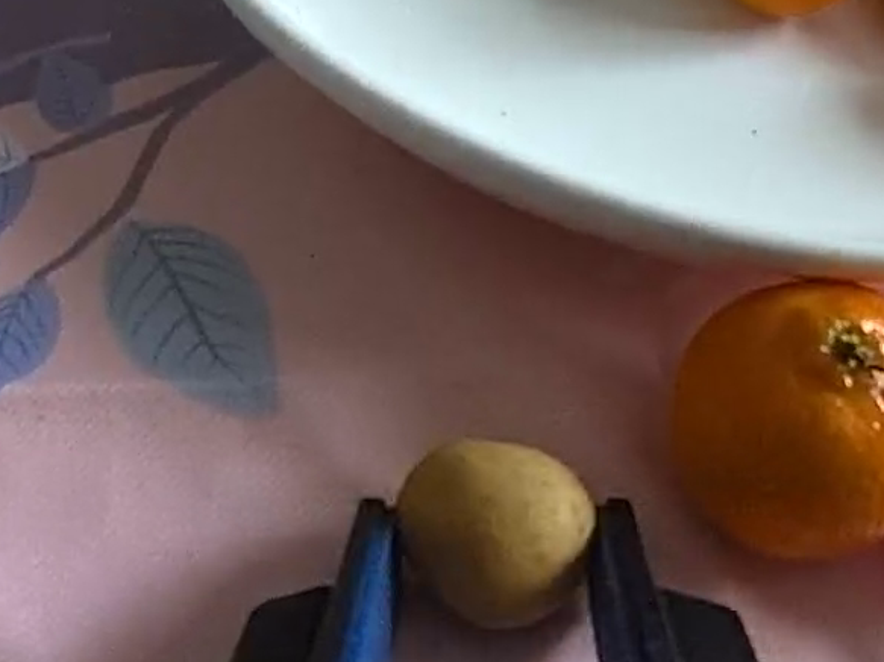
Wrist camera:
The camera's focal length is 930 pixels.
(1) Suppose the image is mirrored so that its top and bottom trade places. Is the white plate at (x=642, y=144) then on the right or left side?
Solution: right
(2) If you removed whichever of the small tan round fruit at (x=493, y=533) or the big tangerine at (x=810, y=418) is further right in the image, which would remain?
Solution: the small tan round fruit
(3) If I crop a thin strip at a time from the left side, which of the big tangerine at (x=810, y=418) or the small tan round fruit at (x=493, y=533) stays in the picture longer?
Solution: the big tangerine
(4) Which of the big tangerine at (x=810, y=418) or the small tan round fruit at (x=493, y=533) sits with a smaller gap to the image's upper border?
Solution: the big tangerine
